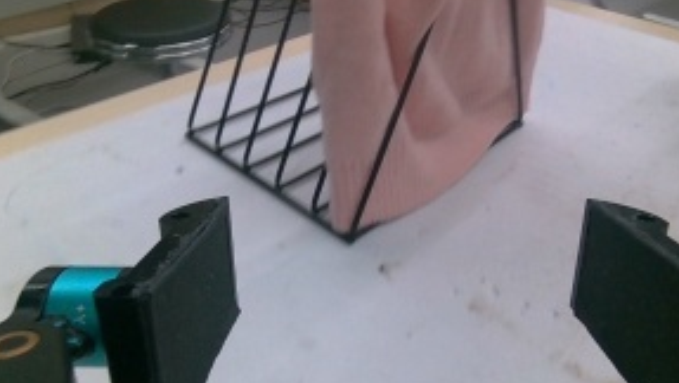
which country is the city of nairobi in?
nairobi is in kenya.

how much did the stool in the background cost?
i can't tell what it cost from a photo.

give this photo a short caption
pink fabric in a black wire rack

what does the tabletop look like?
it's a whitish surface with some smudges and specks, and a light wood-coloured edge.

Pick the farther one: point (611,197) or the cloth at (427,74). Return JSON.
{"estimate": "point (611,197)"}

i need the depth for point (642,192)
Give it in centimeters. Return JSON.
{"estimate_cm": 32.7}

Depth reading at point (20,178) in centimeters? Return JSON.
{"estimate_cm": 32.8}

